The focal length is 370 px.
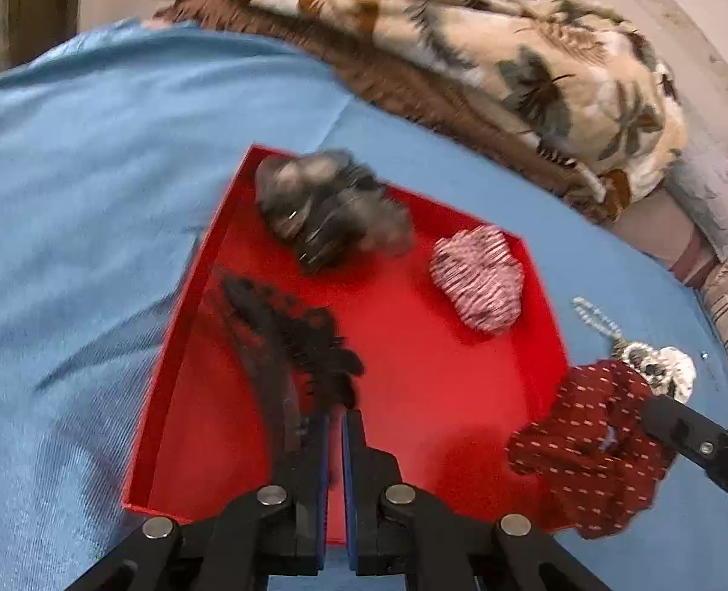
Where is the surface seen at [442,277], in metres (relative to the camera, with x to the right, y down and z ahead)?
(0.053, -0.013, 0.247)

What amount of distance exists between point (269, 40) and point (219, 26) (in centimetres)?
13.1

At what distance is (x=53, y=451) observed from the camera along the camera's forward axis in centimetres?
10.3

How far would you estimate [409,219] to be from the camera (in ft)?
0.782

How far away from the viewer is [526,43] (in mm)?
400

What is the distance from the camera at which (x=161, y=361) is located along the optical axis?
0.403ft

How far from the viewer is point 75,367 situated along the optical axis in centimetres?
13.2

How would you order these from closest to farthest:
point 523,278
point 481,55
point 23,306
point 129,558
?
point 129,558, point 23,306, point 523,278, point 481,55

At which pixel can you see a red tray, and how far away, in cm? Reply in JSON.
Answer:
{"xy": [429, 398], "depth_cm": 20.4}

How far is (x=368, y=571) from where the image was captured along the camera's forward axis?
0.061 m

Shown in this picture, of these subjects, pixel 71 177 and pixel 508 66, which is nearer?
pixel 71 177

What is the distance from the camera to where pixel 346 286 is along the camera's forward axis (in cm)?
23.2

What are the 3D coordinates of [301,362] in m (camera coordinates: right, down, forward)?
(-0.028, 0.031, 0.164)

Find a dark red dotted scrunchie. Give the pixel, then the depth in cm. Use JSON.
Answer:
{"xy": [591, 452], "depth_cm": 12.7}

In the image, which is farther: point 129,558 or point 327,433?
point 327,433

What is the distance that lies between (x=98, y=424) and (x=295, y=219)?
0.493ft

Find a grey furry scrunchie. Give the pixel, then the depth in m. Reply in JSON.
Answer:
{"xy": [333, 212], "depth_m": 0.192}

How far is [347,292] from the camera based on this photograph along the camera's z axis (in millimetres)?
229

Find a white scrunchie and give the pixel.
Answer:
[657,365]

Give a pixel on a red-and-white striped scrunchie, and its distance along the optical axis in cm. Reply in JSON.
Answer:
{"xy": [480, 278], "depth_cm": 24.1}

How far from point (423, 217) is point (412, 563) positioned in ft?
0.850

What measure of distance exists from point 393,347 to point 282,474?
139 mm
